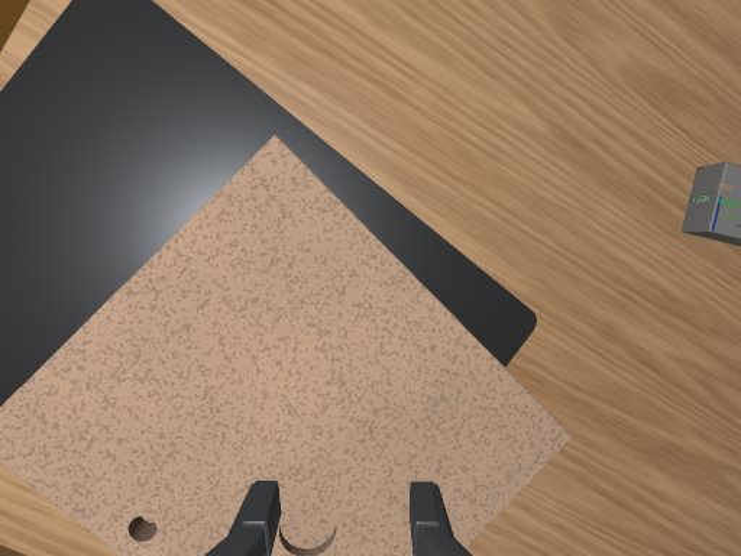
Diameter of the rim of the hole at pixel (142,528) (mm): 11
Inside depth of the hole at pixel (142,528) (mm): 11
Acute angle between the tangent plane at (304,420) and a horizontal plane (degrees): 0
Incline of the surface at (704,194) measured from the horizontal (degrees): 90
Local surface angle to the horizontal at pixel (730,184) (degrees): 1
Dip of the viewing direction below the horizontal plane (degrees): 82
